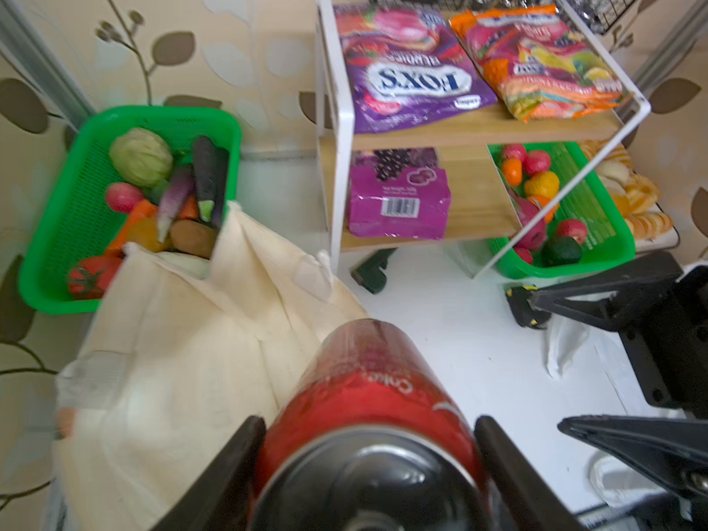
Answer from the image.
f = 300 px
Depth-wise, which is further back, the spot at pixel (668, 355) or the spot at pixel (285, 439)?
The spot at pixel (668, 355).
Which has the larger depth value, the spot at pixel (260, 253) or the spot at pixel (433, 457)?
The spot at pixel (260, 253).
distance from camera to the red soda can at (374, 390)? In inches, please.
About 2.8 inches.
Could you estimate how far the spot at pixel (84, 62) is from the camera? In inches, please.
About 20.0 inches.
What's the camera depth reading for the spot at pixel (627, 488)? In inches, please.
About 16.9 inches.
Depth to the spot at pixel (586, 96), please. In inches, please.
About 10.1 inches.
